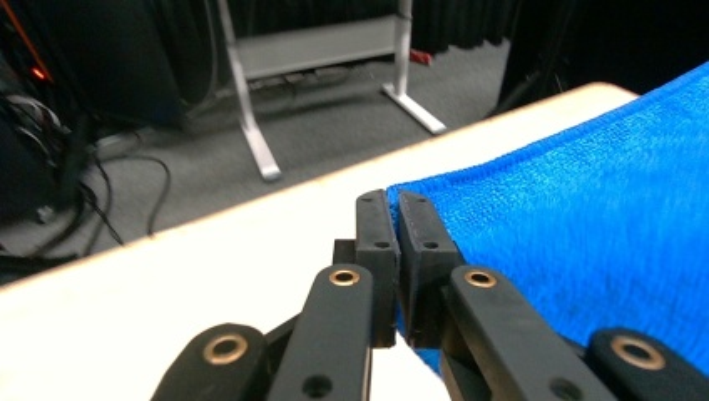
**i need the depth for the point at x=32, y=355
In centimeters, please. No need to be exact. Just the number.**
25

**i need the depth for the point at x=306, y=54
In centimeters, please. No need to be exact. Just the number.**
149

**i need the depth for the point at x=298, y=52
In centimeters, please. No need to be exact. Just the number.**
147

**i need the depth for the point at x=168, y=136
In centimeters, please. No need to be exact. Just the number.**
158

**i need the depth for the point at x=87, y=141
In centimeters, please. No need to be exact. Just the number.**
144

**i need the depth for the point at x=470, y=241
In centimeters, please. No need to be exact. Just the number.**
12

